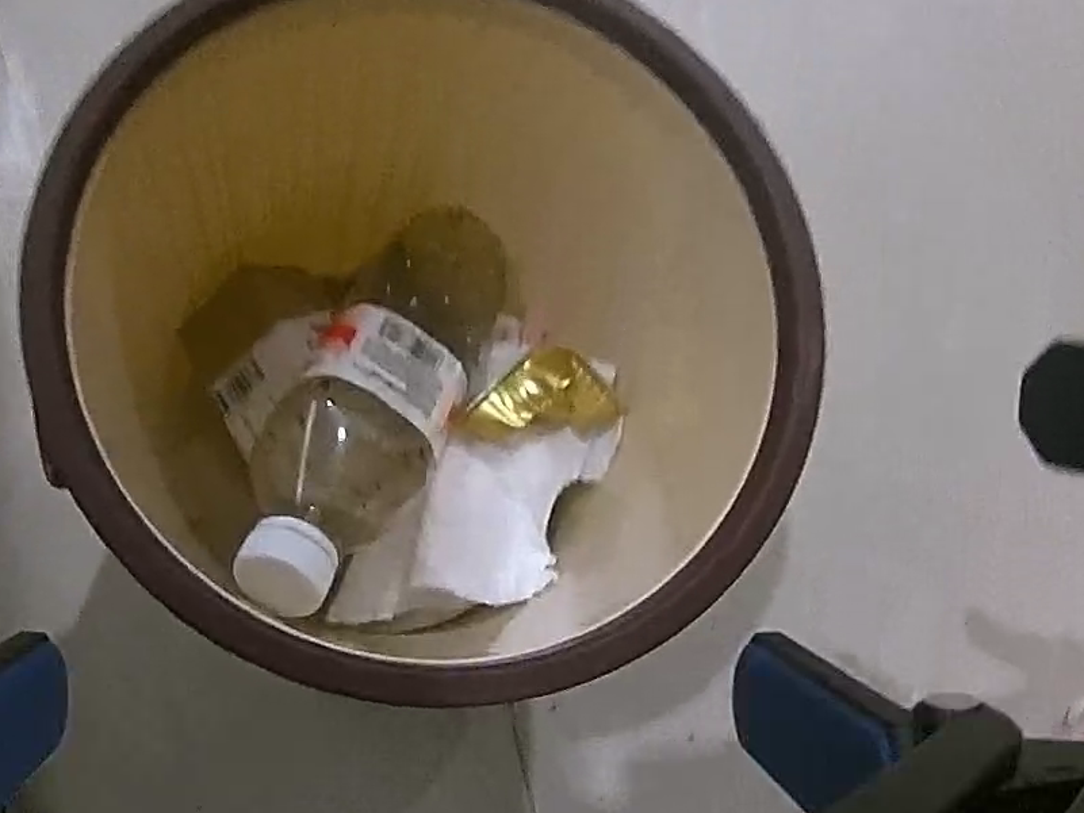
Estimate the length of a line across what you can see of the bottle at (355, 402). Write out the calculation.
Actual size ≈ 5.5 cm
Edges: (306, 372), (434, 451)
Size in pixels = √((434 − 306)² + (451 − 372)²) = 150 px
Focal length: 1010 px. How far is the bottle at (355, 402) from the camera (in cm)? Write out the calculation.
Distance = focal length × actual size ÷ size in pixels = 1010 × 5.5 ÷ 150 = 37.0 cm
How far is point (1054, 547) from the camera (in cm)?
58.3
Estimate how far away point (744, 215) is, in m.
0.325
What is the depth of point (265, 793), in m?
0.494
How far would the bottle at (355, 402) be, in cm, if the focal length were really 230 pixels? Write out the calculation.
Distance = focal length × actual size ÷ size in pixels = 230 × 5.5 ÷ 150 = 8.4 cm
